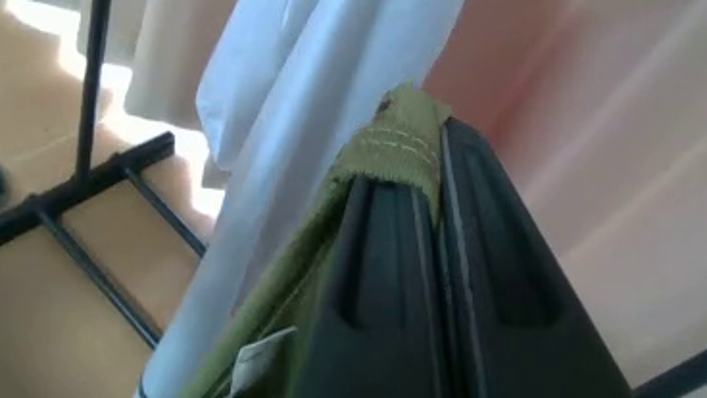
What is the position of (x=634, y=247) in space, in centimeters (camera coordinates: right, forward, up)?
(31.3, 68.4, -5.3)

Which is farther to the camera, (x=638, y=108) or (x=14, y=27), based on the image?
(x=14, y=27)

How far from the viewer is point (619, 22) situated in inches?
22.26

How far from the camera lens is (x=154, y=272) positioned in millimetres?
1006

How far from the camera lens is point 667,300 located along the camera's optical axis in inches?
27.18

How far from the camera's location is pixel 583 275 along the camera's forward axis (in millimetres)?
747

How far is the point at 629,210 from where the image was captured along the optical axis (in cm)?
66.5

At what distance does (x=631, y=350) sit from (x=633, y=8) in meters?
0.424

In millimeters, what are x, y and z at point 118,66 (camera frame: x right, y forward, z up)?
(-427, 1145, 243)

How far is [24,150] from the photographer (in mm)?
1055

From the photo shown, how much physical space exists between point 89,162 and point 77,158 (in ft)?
0.107

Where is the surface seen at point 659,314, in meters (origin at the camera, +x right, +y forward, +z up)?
(0.351, 0.706, -0.131)

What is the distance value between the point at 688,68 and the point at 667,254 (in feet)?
0.700

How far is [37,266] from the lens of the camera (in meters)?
0.944

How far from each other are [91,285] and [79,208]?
0.485ft

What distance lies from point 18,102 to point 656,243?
1.035 metres

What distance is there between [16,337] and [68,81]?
0.489m

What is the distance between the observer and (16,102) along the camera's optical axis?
3.615 feet

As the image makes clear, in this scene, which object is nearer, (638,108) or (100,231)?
(638,108)

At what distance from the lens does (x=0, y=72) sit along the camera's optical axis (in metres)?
1.127
